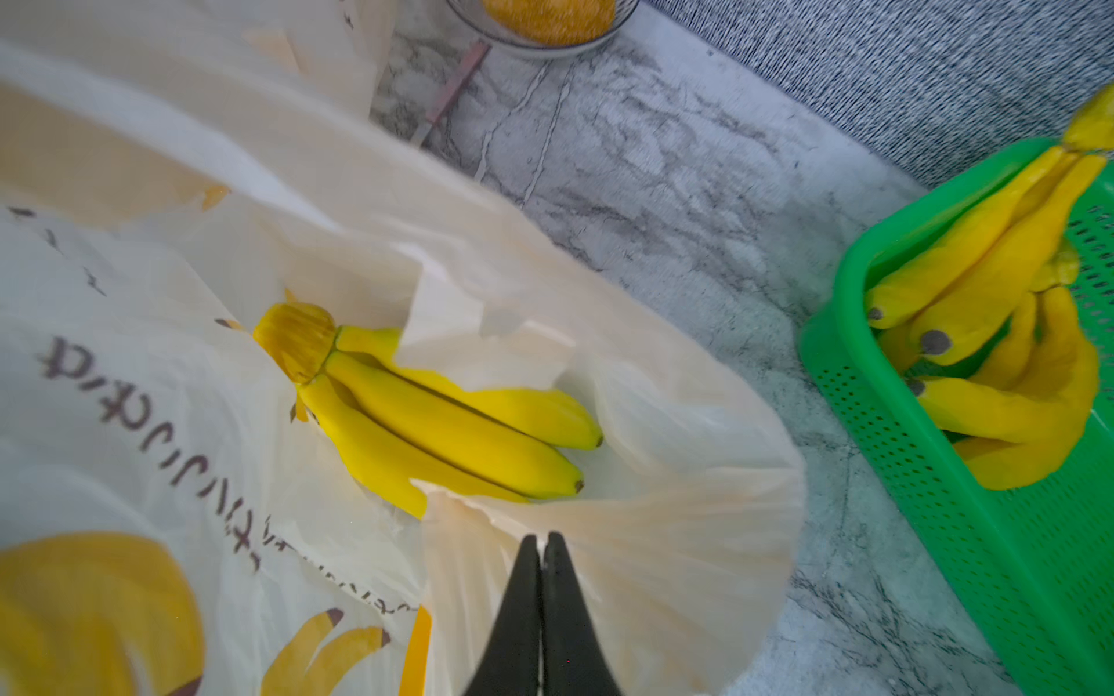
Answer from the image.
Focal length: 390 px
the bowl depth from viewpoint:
0.384 metres
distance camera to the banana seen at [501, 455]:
0.212 metres
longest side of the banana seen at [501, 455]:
0.156 metres
